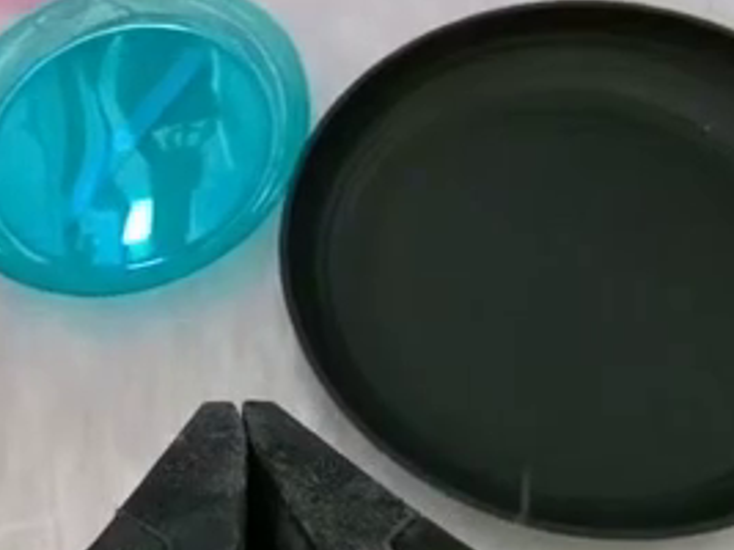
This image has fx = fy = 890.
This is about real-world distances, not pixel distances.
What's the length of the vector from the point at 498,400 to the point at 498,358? 1.5 cm
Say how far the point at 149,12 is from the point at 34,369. 16.8 cm
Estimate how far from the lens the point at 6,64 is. 37.0 cm
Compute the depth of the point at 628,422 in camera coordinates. 30.1 cm
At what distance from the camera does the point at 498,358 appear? 31.2 cm
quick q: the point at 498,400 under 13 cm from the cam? No
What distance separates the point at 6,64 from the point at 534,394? 25.6 cm
